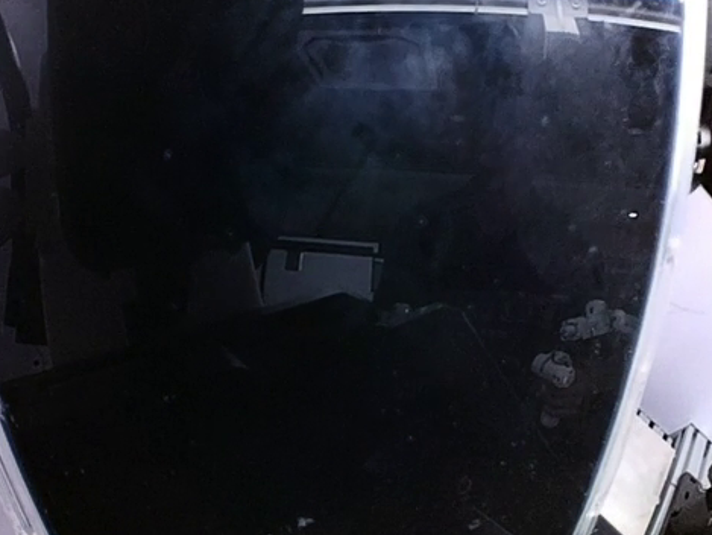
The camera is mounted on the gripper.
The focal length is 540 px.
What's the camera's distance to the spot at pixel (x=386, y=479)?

64 millimetres.

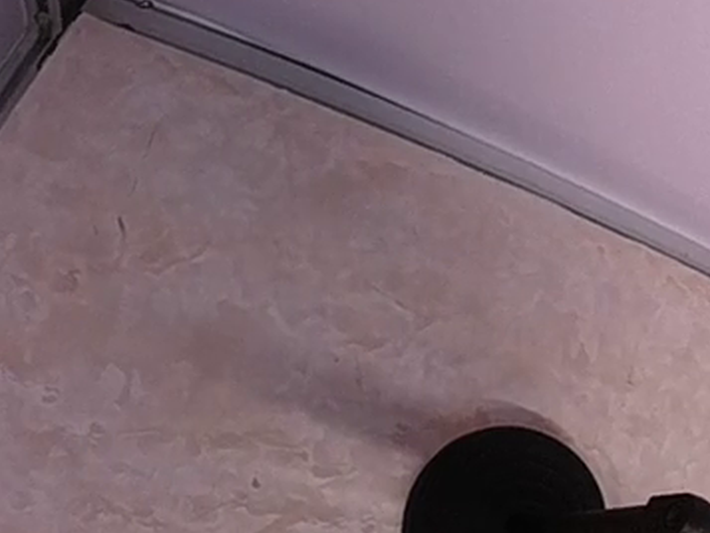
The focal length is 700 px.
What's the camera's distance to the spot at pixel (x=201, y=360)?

334 millimetres.

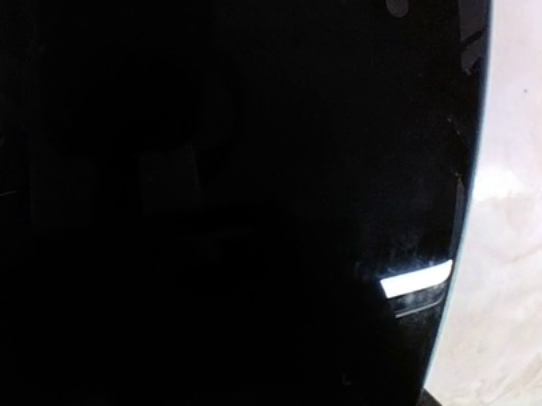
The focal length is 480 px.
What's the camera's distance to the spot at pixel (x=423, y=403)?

82 millimetres.

